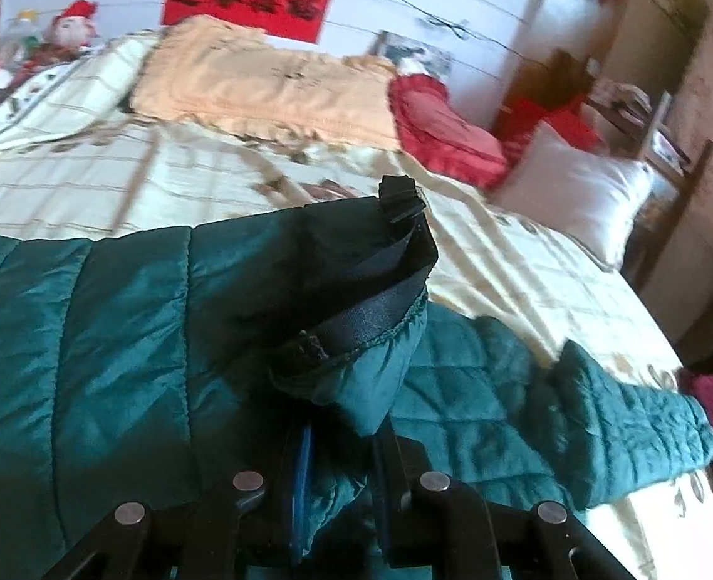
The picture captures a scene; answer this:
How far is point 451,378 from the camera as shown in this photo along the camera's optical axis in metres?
0.308

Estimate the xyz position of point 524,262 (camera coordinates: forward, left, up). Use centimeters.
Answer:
(56.8, -26.5, 4.6)

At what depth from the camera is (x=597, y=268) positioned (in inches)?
27.61

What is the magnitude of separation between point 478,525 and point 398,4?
1.240 metres

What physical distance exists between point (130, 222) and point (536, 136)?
1063mm

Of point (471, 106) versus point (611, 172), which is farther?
point (471, 106)

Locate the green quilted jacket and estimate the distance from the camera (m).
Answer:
[48,359], 0.118 m

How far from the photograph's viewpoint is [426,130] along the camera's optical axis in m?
0.904

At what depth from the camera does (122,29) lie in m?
0.785

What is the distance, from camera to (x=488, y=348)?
0.337 meters

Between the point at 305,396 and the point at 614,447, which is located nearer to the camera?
the point at 305,396

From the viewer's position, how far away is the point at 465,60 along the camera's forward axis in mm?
1050

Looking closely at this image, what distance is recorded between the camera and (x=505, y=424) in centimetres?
28.4

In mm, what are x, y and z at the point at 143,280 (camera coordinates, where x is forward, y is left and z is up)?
(148, 91, 5)

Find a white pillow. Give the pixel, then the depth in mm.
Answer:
[581,190], 802 mm

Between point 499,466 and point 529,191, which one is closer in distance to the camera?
point 499,466

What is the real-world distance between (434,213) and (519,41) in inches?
36.25

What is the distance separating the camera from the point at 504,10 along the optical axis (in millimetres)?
930

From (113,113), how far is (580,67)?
4.538ft

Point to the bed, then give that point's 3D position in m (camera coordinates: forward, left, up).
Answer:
[155,171], at (0.448, 0.265, 0.163)
